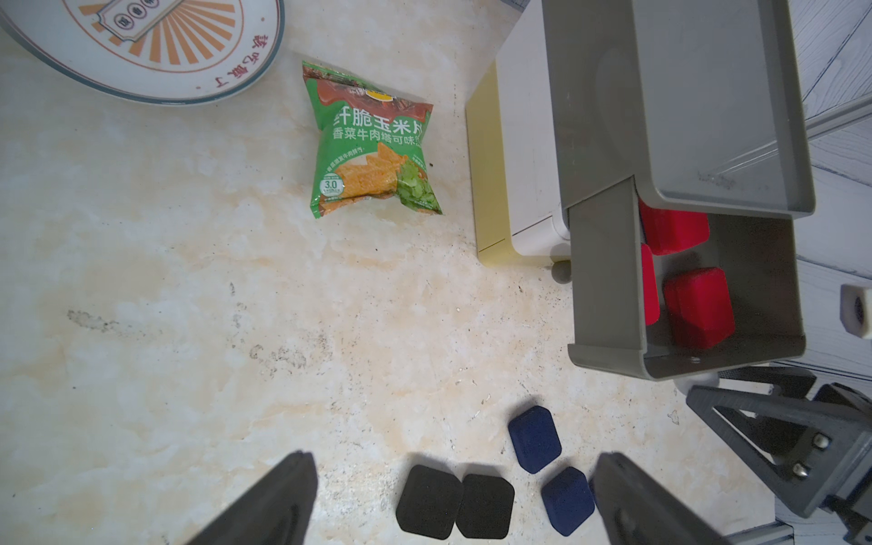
which side of the image does the red box at pixel column 695, row 292 need to move toward to line up with the gripper? left
Which sideways direction, as seen in the image, moves the gripper toward the green snack packet? left
For the gripper to back away from the green snack packet, is the correct image-space direction up or down? down
Answer down or up: on screen, which way is the green snack packet from the red box at pixel column 695, row 292? up
